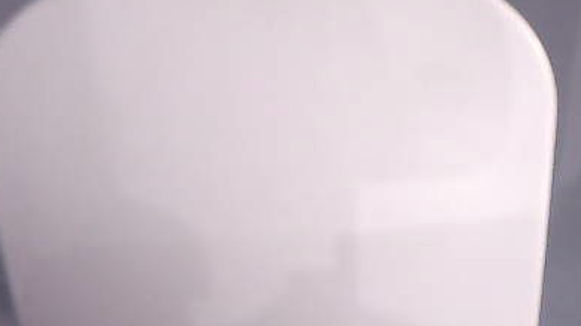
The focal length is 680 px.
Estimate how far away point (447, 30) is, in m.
0.071
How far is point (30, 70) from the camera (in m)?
0.068
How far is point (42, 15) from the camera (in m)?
0.066
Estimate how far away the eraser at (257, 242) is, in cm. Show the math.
Actual span ≈ 6.2 cm
Edge pixels: (0, 246), (546, 239)
Span in pixels = √((546 − 0)² + (246 − 239)²) = 546 px
Distance from the camera = focal length × actual span ÷ span in pixels = 680 × 6.2 ÷ 546 = 7.7 cm
